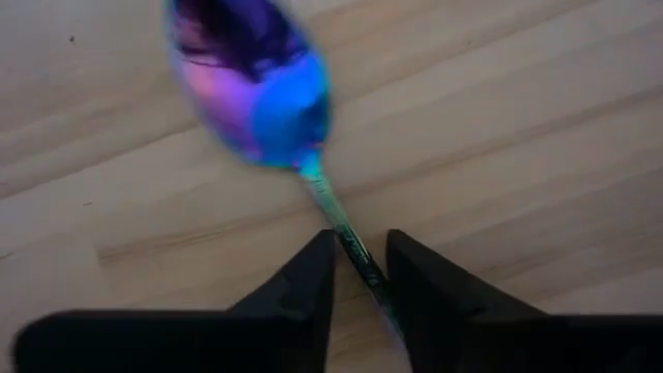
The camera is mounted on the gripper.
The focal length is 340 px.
Along the camera's viewing axis, pixel [285, 206] is 103 millimetres out.
Relative to the camera, the iridescent purple-blue spoon at pixel [260, 83] sits at a depth of 88 millimetres.
Along the camera's viewing axis, pixel [110, 276] is 108 millimetres out.
